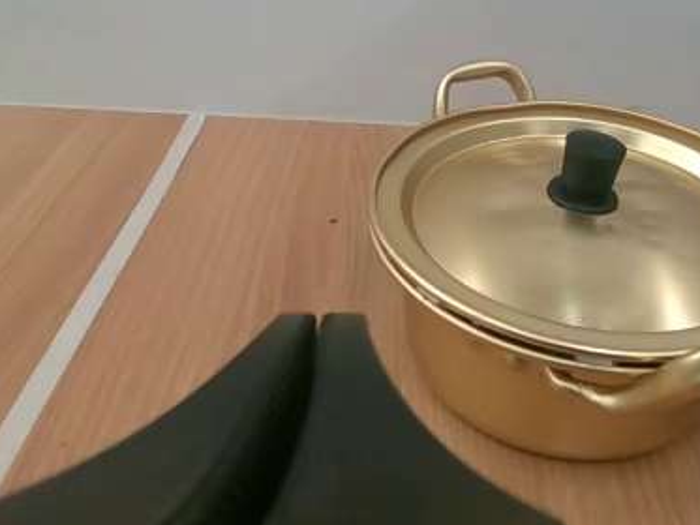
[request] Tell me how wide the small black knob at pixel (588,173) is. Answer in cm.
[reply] 2.1 cm.
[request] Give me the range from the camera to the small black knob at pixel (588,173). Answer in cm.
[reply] 26.8 cm.
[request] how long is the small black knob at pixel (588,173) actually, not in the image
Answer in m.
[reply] 0.032 m.
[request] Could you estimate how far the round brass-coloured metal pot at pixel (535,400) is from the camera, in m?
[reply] 0.244 m.
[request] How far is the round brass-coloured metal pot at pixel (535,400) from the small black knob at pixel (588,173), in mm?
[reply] 83 mm.
